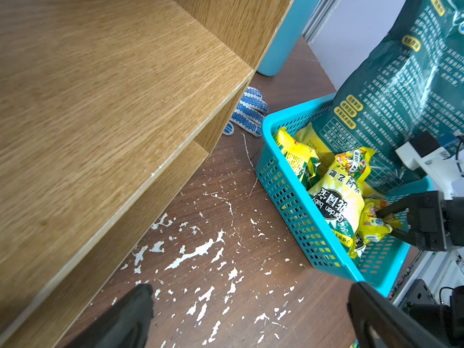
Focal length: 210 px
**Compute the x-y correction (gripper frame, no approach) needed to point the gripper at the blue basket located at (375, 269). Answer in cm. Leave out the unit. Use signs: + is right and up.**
18.0, -15.2

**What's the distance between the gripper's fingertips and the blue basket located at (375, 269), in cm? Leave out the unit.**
27.4

